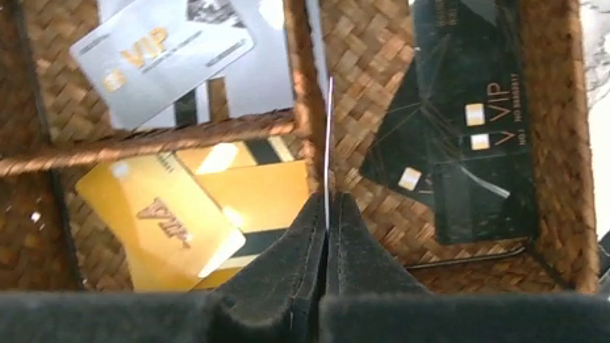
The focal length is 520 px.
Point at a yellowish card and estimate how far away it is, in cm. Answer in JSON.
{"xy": [174, 233], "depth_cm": 28.2}
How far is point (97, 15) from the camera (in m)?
0.27
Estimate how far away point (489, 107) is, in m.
0.27
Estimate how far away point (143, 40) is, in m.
0.27
